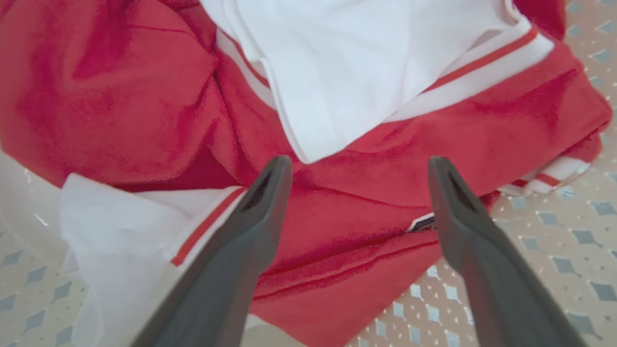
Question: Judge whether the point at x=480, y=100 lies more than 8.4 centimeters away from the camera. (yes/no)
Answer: Yes.

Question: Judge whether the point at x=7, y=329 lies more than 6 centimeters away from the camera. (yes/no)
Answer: Yes.

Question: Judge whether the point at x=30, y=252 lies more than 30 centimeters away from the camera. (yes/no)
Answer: No.

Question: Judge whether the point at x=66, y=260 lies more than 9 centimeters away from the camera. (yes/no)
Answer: Yes.

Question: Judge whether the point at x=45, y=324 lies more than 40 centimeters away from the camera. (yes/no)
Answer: No.

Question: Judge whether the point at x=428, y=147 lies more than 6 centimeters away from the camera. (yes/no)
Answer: Yes.

